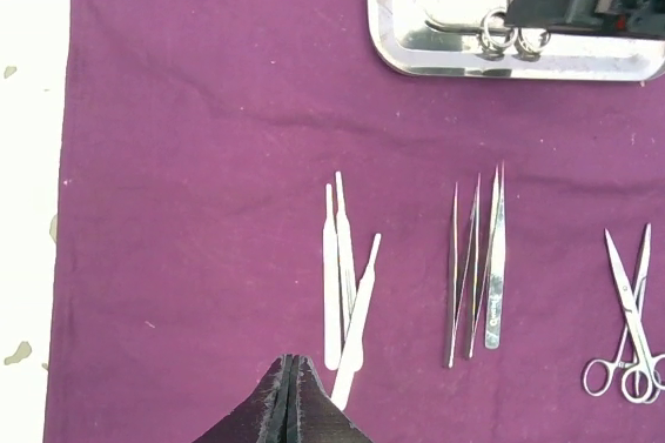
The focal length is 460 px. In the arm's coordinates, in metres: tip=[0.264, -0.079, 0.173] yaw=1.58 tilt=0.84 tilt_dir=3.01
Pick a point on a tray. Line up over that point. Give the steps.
Tray: at (423, 37)
Going straight down, the gripper lands at: (267, 317)
Offset right in the image ≈ 0.108 m
Offset up in the image ≈ 0.197 m
Image right, in the arm's axes = (cos(yaw), sin(yaw)) = (cos(1.58), sin(1.58)) = (-0.009, 1.000)
Image up, in the arm's axes = (-sin(yaw), cos(yaw)) = (-1.000, -0.009)
Move = offset right × image right + offset up × image up = 0.108 × (-0.009, 1.000) + 0.197 × (-1.000, -0.009) = (-0.198, 0.106) m
Target = tip + move = (0.264, -0.079) + (-0.198, 0.106) = (0.066, 0.027) m
Distance to move = √((-0.198)² + 0.106²) = 0.225 m
Lined up before moving (within 0.02 m)? 0.225 ≥ 0.02, so no
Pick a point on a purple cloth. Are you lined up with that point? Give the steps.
Purple cloth: at (214, 115)
Going straight down, the gripper lands at: (267, 317)
Offset right in the image ≈ -0.036 m
Offset up in the image ≈ 0.131 m
Image right, in the arm's axes = (cos(yaw), sin(yaw)) = (cos(1.58), sin(1.58)) = (-0.009, 1.000)
Image up, in the arm's axes = (-sin(yaw), cos(yaw)) = (-1.000, -0.009)
Move = offset right × image right + offset up × image up = -0.036 × (-0.009, 1.000) + 0.131 × (-1.000, -0.009) = (-0.131, -0.037) m
Target = tip + move = (0.264, -0.079) + (-0.131, -0.037) = (0.133, -0.116) m
Distance to move = √((-0.131)² + (-0.037)²) = 0.136 m
Lined up (within 0.02 m)? 0.136 ≥ 0.02, so no
